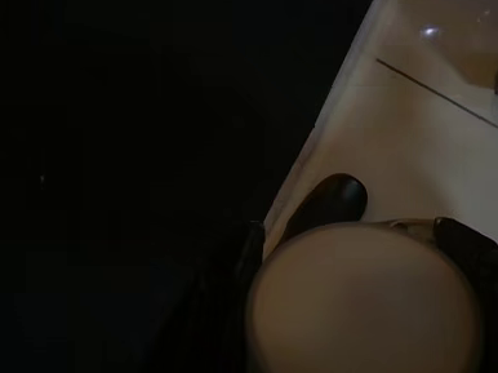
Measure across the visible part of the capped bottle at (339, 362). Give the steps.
True size ≈ 3.3 cm
Opposite edges: (248, 358), (478, 369)
Size in pixels = √((478 - 248)² + (369 - 358)²) = 230 px
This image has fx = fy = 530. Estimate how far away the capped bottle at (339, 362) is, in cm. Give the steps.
Distance from the camera = focal length × true size / size in pixels = 530 × 3.3 / 230 = 7.6 cm
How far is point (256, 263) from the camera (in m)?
0.09
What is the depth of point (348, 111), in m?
0.66
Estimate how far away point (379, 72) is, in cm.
65.9
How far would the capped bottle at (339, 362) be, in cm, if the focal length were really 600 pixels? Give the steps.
Distance from the camera = focal length × true size / size in pixels = 600 × 3.3 / 230 = 8.6 cm
